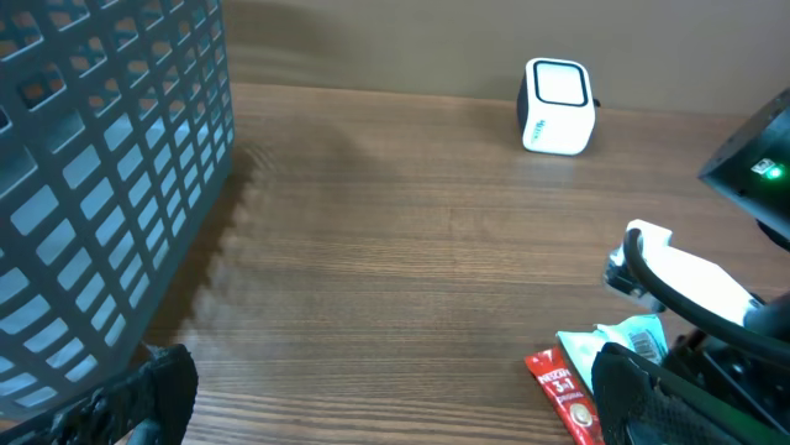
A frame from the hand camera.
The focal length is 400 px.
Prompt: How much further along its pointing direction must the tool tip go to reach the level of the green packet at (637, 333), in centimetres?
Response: 18.9

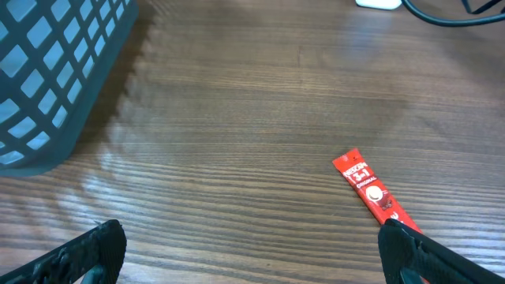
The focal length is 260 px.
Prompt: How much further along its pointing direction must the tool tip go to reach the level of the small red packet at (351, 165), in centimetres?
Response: 17.7

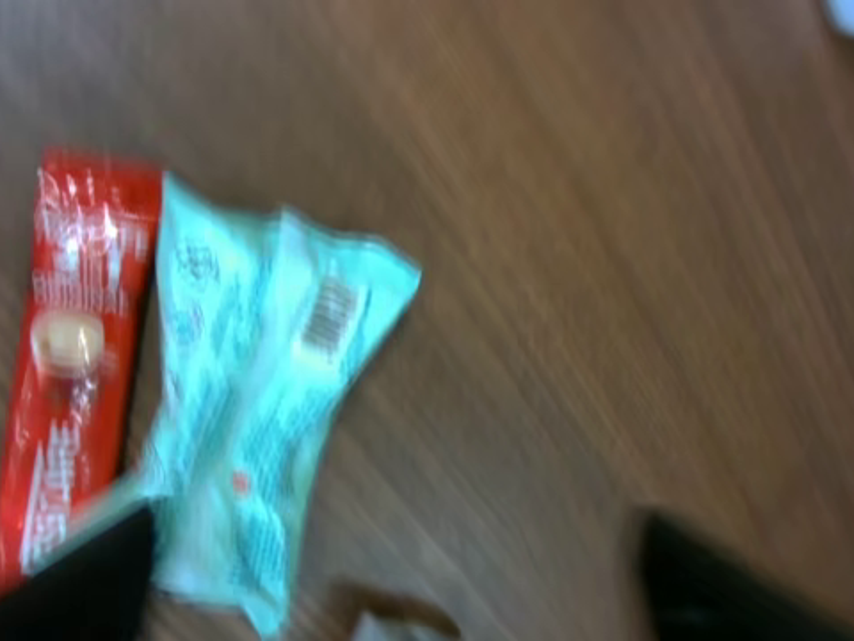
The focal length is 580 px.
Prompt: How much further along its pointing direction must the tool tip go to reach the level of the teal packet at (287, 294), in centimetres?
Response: 8.8

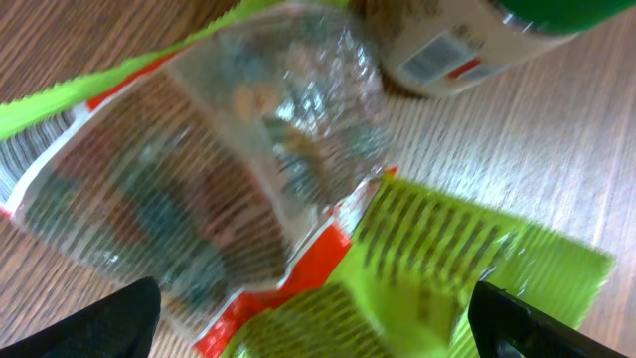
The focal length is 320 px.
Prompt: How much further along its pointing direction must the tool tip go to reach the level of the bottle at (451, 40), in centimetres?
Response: 5.1

